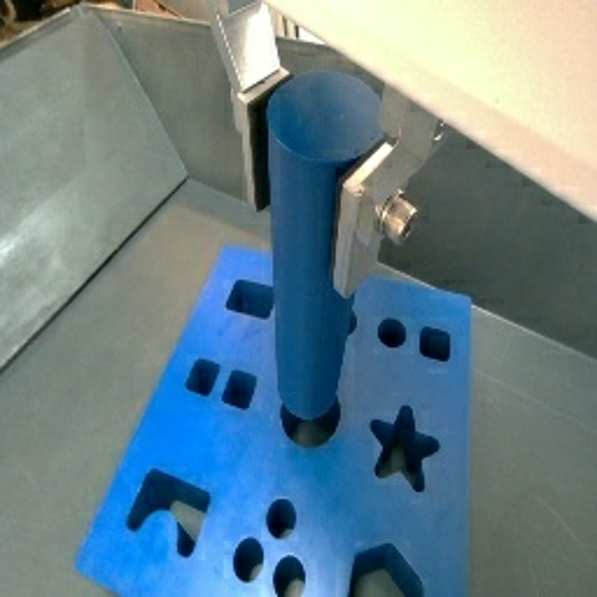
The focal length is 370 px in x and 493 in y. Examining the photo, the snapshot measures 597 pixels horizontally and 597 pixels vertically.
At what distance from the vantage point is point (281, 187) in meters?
0.13

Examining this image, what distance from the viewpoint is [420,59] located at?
0.234 feet

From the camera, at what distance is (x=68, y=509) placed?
0.972 ft

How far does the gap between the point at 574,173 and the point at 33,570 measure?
0.37 meters

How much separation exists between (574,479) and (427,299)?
14.5cm

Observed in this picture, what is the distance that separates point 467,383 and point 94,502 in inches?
11.94

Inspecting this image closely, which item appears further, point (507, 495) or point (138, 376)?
point (138, 376)

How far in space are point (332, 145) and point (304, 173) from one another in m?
0.01

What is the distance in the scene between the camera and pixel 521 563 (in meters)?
0.25

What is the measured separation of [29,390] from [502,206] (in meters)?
0.47

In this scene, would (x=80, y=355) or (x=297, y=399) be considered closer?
(x=297, y=399)

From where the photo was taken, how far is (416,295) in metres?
0.31

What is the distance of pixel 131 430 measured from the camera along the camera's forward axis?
0.33 meters

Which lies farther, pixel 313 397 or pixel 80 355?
pixel 80 355

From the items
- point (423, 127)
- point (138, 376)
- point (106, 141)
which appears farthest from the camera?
point (106, 141)

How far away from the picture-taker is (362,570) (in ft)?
0.78

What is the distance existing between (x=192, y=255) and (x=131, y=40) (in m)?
0.24

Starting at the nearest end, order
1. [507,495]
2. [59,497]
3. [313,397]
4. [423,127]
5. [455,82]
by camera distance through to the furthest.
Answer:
[455,82]
[423,127]
[313,397]
[507,495]
[59,497]

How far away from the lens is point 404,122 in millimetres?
101

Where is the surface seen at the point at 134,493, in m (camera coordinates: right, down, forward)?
(-0.108, 0.100, 0.247)

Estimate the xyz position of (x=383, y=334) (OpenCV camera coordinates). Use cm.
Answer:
(7.8, 2.3, 30.8)

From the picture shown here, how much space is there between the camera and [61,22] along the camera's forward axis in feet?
1.56

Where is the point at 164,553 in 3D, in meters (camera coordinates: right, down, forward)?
(-0.080, 0.120, 0.226)
